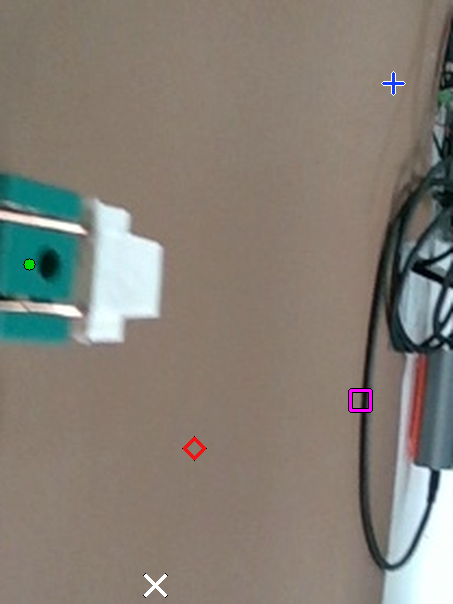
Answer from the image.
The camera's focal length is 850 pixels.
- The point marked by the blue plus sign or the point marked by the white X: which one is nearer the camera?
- the point marked by the white X
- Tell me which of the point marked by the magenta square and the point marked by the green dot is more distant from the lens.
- the point marked by the magenta square
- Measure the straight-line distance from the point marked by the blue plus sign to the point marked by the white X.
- ~36.0 centimetres
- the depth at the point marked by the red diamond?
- ~37.7 centimetres
